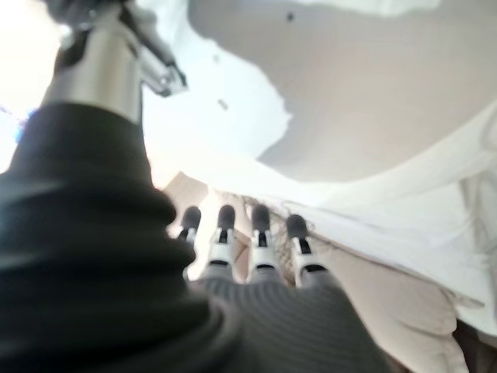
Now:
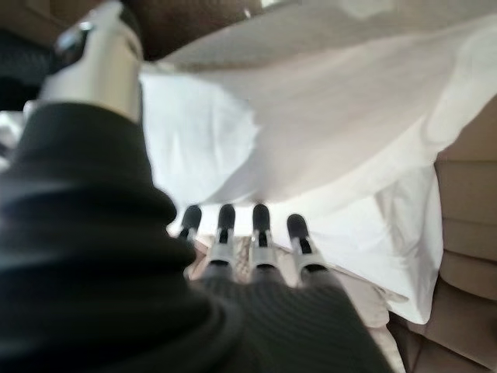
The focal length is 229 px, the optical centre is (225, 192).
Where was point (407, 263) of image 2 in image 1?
[489, 262]
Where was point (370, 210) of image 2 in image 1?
[451, 198]
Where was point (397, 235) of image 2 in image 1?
[480, 229]
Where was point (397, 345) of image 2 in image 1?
[464, 356]
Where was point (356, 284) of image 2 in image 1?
[419, 285]
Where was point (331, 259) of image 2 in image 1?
[390, 256]
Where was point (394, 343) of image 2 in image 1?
[461, 354]
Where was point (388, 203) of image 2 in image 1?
[474, 191]
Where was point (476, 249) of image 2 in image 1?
out of view
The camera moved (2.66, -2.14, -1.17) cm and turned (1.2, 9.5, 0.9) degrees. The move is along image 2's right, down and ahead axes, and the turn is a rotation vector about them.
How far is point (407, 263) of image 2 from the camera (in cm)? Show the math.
Match in image 1: (489, 262)
Lens distortion: too large to triangulate
Depth ≈ 50.4 cm
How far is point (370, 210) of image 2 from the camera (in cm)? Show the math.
Match in image 1: (451, 198)
Lens distortion: too large to triangulate
Depth ≈ 40.4 cm
